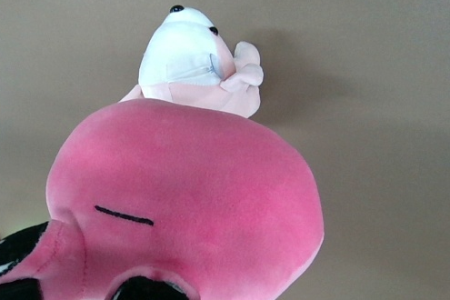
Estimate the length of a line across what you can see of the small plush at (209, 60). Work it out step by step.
Real size ≈ 11.7 cm
Endpoints: (145, 52), (261, 67)
Apparent size = √((261 − 145)² + (67 − 52)²) = 117 px
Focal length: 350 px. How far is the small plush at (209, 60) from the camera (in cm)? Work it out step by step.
Depth = focal length × real size / apparent size = 350 × 11.7 / 117 = 35.0 cm
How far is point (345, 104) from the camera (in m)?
0.43
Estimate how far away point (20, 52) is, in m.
0.64
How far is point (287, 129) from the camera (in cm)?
47.8
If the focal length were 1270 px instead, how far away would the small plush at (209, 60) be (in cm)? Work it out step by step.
Depth = focal length × real size / apparent size = 1270 × 11.7 / 117 = 127.0 cm
